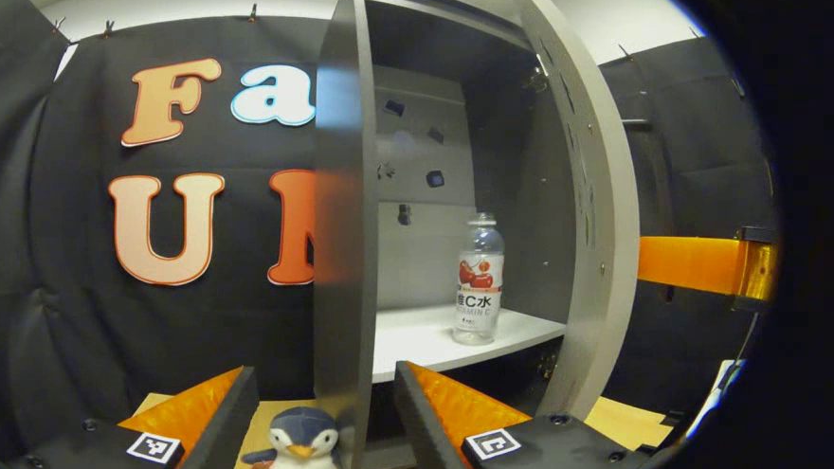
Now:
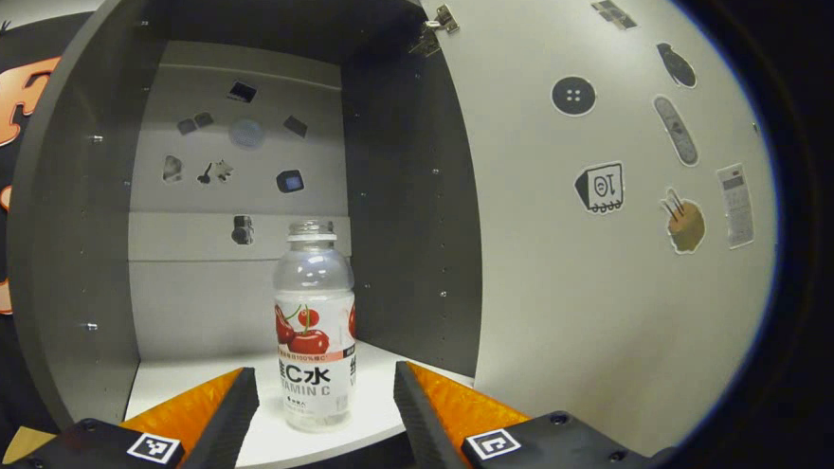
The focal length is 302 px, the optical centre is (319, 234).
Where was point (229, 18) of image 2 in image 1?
[381, 47]
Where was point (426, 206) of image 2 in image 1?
[535, 203]
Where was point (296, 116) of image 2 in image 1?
[435, 127]
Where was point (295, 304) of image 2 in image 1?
[476, 259]
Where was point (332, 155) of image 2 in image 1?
[462, 159]
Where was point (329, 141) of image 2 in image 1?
[460, 148]
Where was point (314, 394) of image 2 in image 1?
[480, 314]
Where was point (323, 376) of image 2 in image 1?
[487, 302]
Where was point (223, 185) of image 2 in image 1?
[390, 181]
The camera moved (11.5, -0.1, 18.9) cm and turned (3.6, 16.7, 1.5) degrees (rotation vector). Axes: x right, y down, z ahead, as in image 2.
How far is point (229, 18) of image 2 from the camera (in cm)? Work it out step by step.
In image 1: (381, 47)
Lens distortion: too large to triangulate
Depth by eye ≈ 37.5 cm
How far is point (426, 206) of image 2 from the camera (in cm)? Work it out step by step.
In image 1: (535, 203)
Lens distortion: too large to triangulate
Depth by eye ≈ 37.5 cm
